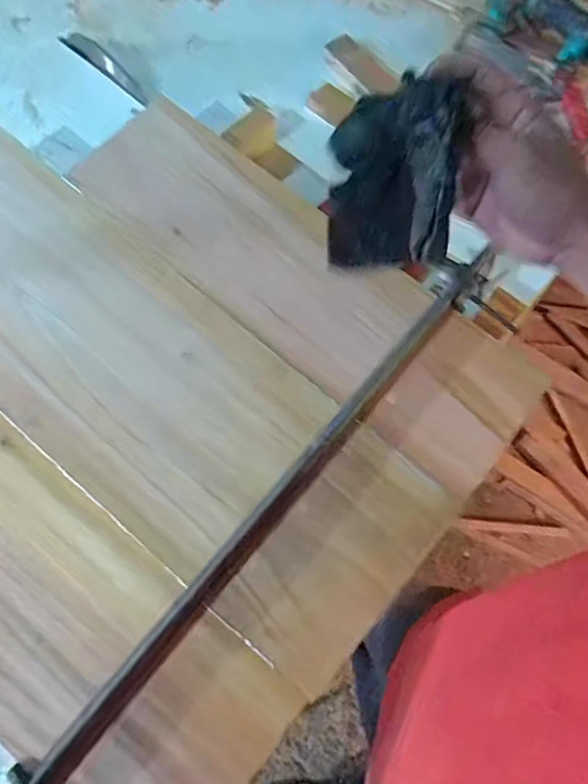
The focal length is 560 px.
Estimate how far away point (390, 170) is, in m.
0.33
